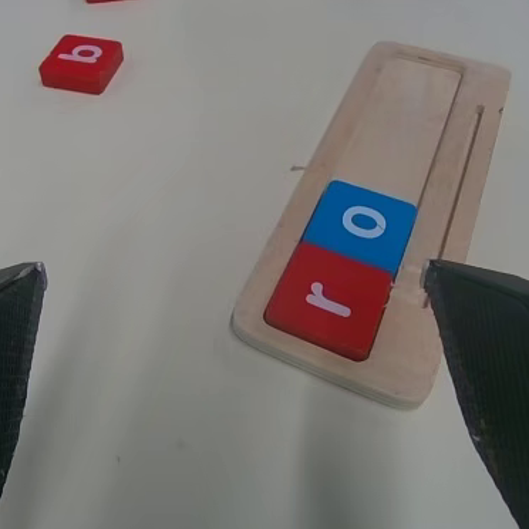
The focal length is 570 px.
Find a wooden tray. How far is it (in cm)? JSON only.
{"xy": [410, 135], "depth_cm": 21.1}
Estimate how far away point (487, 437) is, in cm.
8.3
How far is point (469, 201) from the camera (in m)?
0.190
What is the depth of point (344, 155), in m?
0.206
